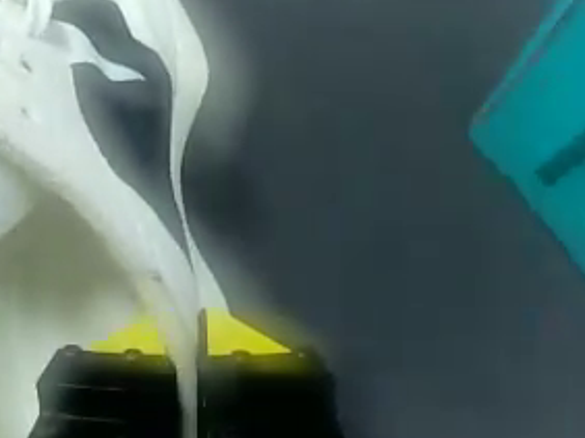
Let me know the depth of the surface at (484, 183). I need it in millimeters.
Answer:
272
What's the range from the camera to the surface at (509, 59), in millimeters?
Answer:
314
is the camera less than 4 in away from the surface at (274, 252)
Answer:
Nope
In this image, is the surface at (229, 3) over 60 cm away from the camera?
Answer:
Nope
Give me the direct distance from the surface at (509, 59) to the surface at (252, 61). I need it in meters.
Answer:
0.215
